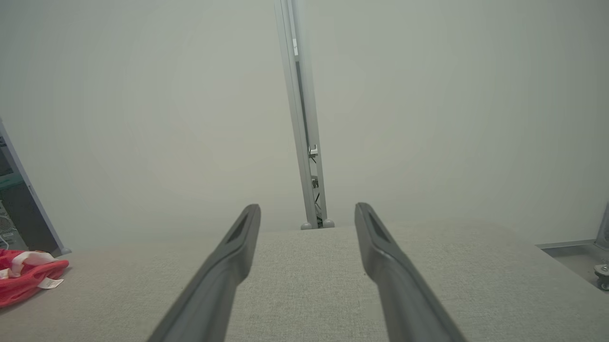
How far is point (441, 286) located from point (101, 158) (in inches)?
38.73

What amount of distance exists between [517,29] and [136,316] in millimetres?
990

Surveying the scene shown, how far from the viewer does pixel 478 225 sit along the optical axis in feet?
1.442

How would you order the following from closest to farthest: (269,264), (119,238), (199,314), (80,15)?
(199,314) < (269,264) < (80,15) < (119,238)

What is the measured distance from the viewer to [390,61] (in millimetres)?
619

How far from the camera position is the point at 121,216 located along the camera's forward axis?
2.704ft

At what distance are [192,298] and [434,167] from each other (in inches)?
30.49

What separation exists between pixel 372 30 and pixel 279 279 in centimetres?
63.8

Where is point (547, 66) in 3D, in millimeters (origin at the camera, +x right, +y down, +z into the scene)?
(636, -325, 577)

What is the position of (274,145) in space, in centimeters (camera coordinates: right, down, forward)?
(-9.0, -13.8, 71.6)

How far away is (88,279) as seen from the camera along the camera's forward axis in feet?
1.364

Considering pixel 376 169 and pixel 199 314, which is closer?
pixel 199 314

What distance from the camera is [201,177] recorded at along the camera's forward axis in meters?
0.763

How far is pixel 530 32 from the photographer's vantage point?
21.92 inches

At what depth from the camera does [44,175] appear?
0.783 meters

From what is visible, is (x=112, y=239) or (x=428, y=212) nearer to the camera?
(x=428, y=212)

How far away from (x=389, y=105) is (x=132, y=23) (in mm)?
744

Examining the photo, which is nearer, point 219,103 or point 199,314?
point 199,314

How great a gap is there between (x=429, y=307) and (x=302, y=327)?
24.0cm

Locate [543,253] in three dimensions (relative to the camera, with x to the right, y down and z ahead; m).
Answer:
(0.374, 0.100, 0.352)

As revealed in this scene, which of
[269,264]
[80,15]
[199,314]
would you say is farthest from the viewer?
[80,15]

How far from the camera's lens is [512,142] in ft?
2.143

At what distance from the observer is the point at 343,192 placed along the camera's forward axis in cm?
76.4
